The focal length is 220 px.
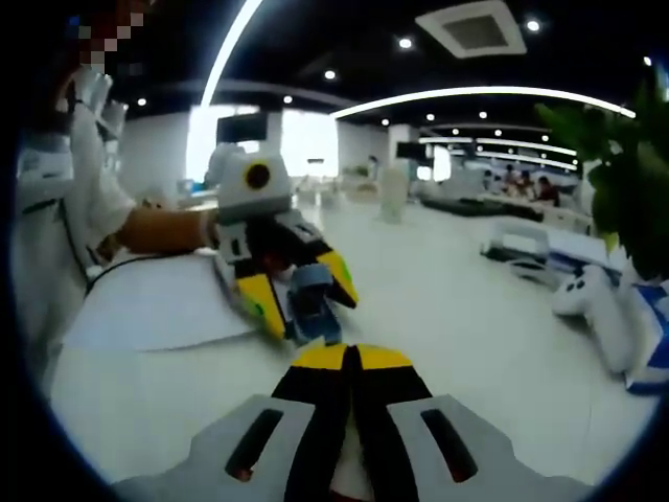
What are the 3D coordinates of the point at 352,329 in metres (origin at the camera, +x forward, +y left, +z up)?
(0.156, -0.004, -0.064)

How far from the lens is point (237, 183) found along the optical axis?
0.180 m

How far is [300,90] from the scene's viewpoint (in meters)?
3.890

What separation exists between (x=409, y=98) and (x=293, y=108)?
8.802ft

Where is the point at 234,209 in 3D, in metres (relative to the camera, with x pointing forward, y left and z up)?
(0.189, 0.106, 0.032)

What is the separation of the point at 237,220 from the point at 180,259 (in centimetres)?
17.1

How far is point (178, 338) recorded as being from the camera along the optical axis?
12.2 centimetres

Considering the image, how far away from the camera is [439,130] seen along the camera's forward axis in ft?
17.186

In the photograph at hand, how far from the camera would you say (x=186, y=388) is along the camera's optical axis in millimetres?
83

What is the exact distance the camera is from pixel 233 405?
8.3 centimetres

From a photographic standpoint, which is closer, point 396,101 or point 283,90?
point 283,90

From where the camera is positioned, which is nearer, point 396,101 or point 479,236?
point 479,236

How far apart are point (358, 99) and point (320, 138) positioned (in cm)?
137.0

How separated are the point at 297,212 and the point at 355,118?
6.311m

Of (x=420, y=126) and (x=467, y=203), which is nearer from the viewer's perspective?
(x=467, y=203)

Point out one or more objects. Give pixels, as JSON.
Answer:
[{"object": "white paper sheet", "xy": [157, 312]}, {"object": "punch", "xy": [314, 316]}]

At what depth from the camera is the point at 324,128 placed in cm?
511.1

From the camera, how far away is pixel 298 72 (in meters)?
3.239
